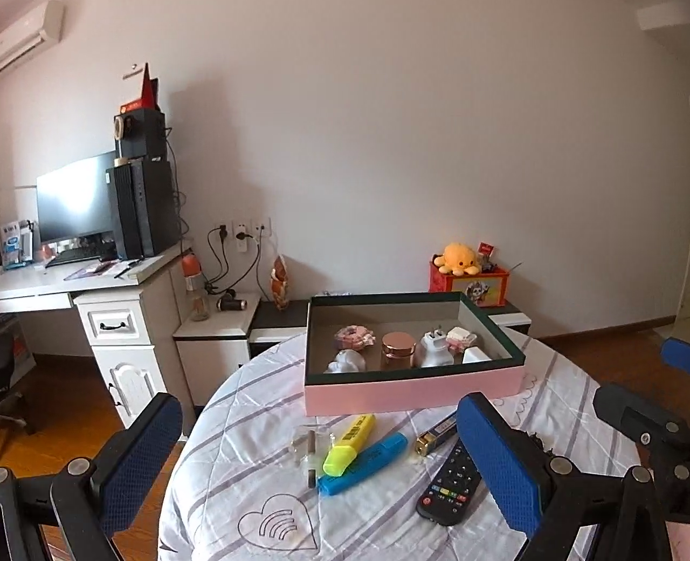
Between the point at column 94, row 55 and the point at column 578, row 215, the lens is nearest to the point at column 94, row 55.
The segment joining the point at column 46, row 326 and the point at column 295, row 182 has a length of 6 feet.
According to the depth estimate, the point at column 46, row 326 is 5 feet from the camera.
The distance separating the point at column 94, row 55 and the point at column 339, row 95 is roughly 4 feet.
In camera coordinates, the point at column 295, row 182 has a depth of 4 feet.
